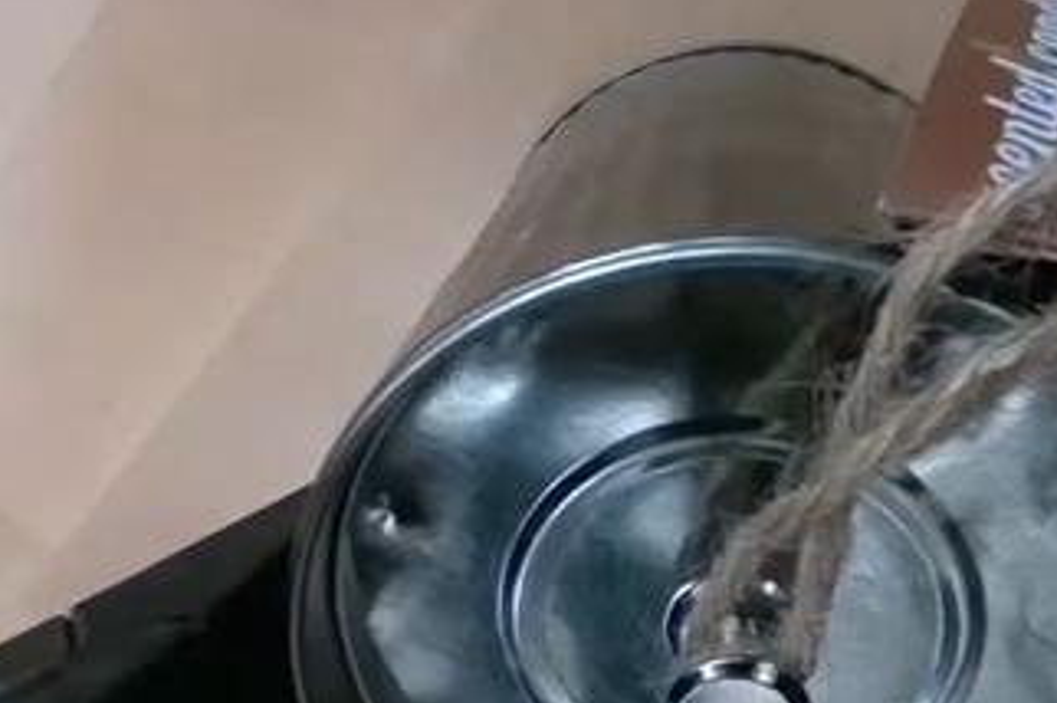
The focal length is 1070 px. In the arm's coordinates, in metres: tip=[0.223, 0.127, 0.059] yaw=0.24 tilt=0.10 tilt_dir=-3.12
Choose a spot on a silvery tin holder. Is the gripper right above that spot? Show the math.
Silvery tin holder: at (759, 632)
Going straight down, the gripper lands at: (726, 559)
Gap right in the picture ≈ 0.003 m
Gap up in the picture ≈ 0.008 m (measured parallel to the ground, though from here the point appears below the landing spot)
Picture right, in the arm's axes = (cos(yaw), sin(yaw)) = (cos(0.24), sin(0.24)) = (0.971, 0.238)
Picture up, in the arm's axes = (-sin(yaw), cos(yaw)) = (-0.238, 0.971)
Move = gap right · picture right + gap up · picture up = 0.003 · (0.971, 0.238) + 0.008 · (-0.238, 0.971) = (0.001, 0.008) m
Target = tip + move = (0.223, 0.127) + (0.001, 0.008) = (0.224, 0.135) m
Length of the move = √(0.001² + 0.008²) = 0.008 m
Lined up (within 0.02 m)? 0.008 < 0.02, so yes
